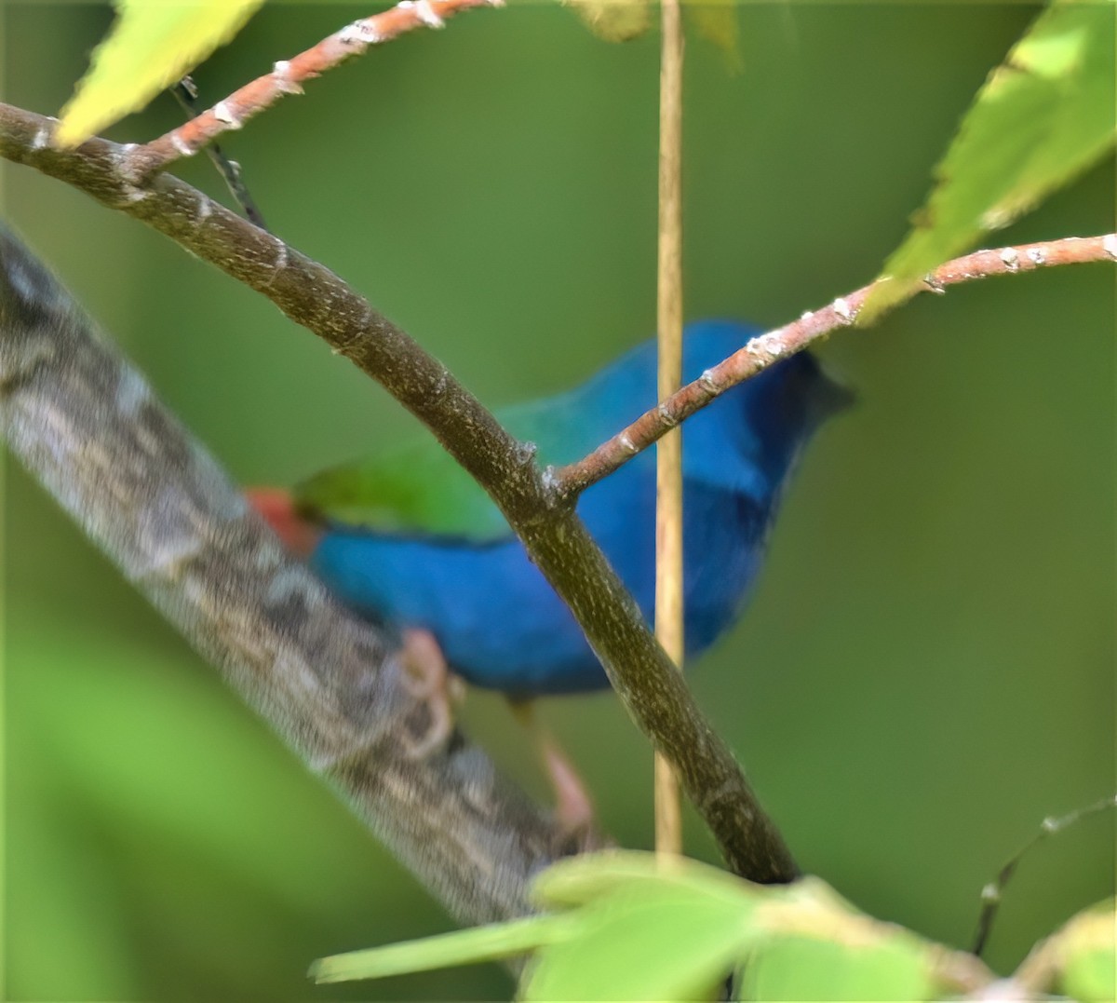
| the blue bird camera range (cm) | 24 |
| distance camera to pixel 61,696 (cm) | 27 |
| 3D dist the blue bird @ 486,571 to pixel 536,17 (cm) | 11 |
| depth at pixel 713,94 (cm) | 28 |
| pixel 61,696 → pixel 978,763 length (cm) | 16 |
